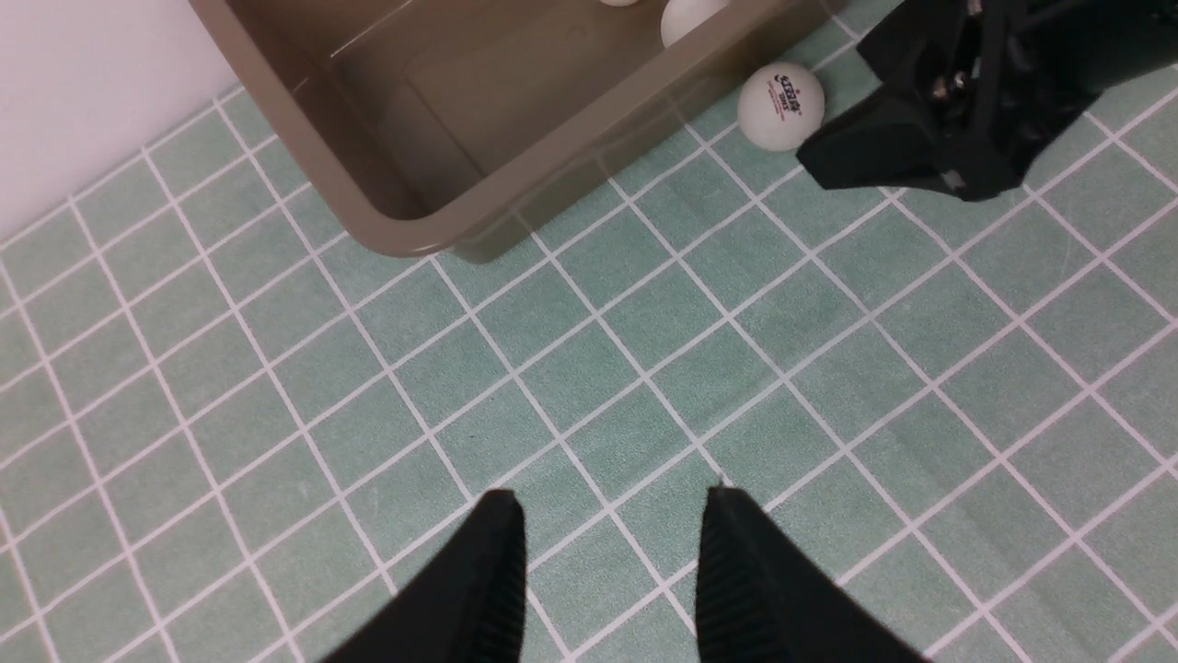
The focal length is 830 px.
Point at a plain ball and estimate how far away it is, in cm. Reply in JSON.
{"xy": [783, 99], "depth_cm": 39.2}
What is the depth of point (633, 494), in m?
0.363
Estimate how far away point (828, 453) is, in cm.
35.7
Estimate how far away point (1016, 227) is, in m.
0.380
